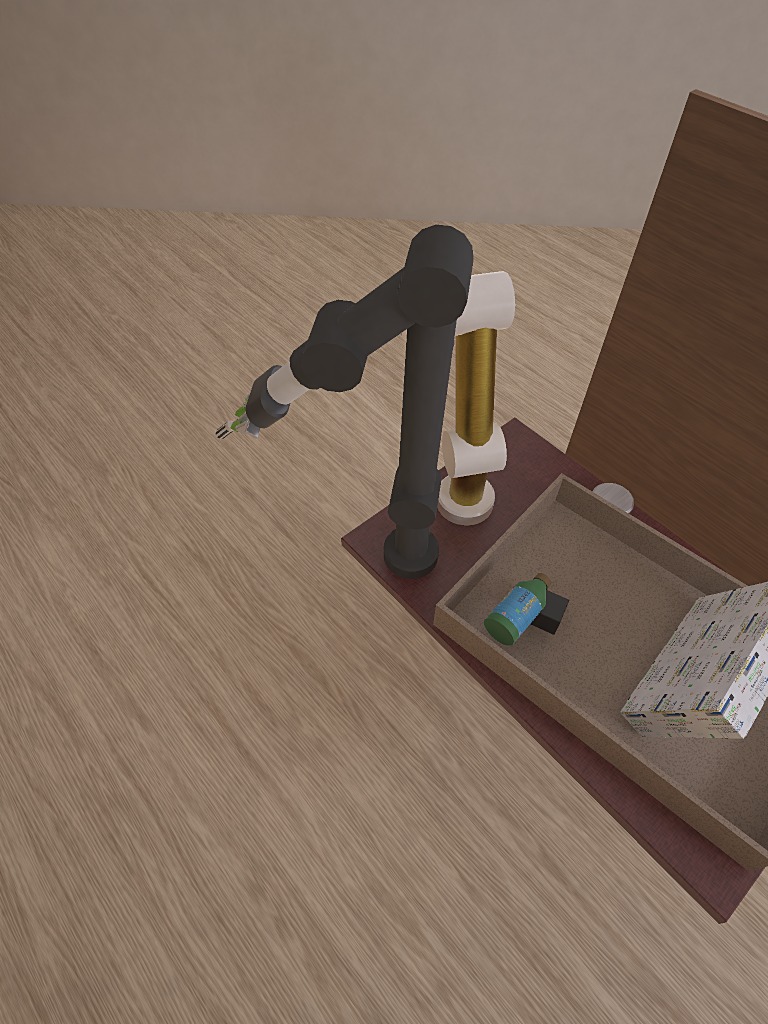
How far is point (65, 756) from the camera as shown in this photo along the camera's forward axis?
5.670ft

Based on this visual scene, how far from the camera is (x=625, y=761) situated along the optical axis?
1.014m

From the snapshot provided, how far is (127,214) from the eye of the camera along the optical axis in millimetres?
3311

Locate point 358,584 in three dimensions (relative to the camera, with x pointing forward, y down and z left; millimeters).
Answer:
(2044, 226, 80)

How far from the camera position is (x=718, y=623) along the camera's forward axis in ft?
3.522

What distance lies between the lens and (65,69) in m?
2.845

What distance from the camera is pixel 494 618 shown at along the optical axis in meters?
1.085

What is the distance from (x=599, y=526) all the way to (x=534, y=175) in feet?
7.891

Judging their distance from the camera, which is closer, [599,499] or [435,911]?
[599,499]

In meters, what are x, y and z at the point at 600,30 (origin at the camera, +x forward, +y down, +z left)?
(2.610, -1.921, -0.864)

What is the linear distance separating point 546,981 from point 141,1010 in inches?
34.83

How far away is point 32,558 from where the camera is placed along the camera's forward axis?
209.3 cm

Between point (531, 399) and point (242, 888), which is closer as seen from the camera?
point (242, 888)

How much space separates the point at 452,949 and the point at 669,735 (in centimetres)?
84.7

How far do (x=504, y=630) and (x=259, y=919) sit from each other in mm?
991

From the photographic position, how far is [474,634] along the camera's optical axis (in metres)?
1.104

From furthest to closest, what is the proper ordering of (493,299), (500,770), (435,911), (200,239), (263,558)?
(200,239)
(263,558)
(500,770)
(435,911)
(493,299)

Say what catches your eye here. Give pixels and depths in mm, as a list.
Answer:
- box (708, 671): 981 mm
- bottle (518, 609): 1091 mm
